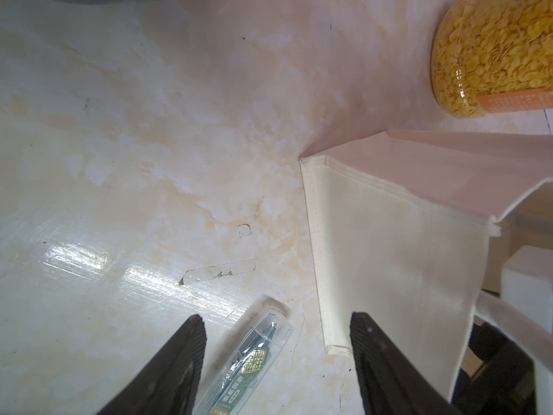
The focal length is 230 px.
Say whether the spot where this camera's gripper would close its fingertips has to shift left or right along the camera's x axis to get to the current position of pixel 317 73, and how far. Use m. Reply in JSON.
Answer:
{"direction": "right", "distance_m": 0.039}

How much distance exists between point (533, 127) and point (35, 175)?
719 mm

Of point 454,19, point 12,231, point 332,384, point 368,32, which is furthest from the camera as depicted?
point 332,384

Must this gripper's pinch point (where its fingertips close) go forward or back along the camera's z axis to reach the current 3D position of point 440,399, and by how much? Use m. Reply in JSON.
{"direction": "back", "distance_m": 0.036}

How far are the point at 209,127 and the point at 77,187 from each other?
97mm

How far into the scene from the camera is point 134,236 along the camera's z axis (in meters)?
0.175

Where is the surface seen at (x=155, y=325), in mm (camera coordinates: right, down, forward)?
(-101, 92, 196)

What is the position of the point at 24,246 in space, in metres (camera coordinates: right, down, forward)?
(-0.162, 0.023, 0.148)

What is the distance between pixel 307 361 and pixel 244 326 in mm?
105

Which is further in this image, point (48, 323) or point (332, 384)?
point (332, 384)

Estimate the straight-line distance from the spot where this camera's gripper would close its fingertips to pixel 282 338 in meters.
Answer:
0.172

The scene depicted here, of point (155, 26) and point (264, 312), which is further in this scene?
point (264, 312)

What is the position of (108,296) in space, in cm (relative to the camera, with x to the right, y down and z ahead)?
(-12.6, 6.2, 17.5)

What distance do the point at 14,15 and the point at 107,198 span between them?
4.14 inches

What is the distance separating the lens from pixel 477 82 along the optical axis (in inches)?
9.95

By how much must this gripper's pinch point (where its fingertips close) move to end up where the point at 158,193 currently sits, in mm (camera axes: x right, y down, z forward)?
(-89, -58, 78)

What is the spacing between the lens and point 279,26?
19.1 cm

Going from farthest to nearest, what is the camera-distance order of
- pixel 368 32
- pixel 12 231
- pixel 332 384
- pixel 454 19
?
pixel 332 384, pixel 454 19, pixel 368 32, pixel 12 231

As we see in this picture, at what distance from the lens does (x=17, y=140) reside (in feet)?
0.445

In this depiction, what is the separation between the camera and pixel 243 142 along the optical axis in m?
0.197

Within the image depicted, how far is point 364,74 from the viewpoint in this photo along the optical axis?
0.240 meters

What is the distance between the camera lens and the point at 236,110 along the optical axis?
0.189 metres

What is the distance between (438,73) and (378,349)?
32.1 cm

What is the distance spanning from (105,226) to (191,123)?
3.65 inches

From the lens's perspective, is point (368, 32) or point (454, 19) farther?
point (454, 19)

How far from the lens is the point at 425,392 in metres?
0.062

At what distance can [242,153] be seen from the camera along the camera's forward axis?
19.8cm
